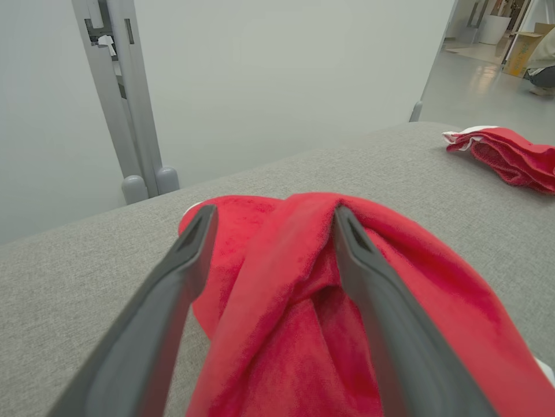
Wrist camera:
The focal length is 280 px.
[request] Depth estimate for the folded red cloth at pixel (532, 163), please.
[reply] 31.9 centimeters
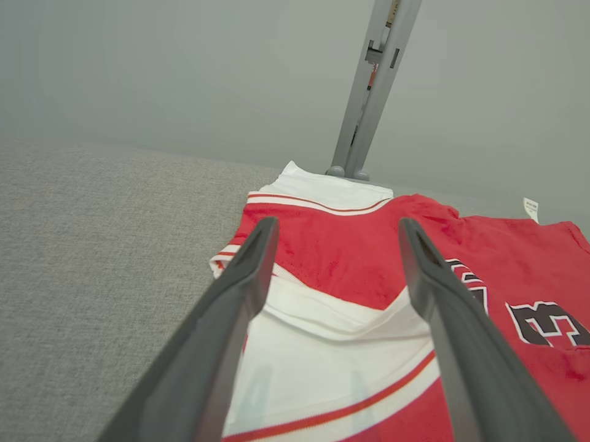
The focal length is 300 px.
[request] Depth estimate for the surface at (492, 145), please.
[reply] 65.7 centimeters
